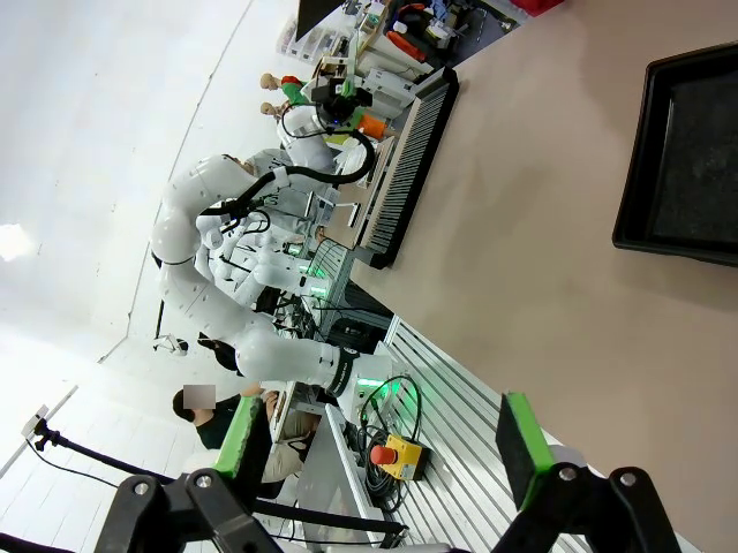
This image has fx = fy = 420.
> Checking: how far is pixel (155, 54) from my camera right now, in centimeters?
419.5 cm
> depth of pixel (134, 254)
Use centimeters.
475.2 cm
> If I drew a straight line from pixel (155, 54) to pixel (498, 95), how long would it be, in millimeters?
5291 mm
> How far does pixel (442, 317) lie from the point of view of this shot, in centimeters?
60.7 cm
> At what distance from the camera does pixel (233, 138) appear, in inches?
187.4 in
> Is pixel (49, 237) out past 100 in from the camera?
yes
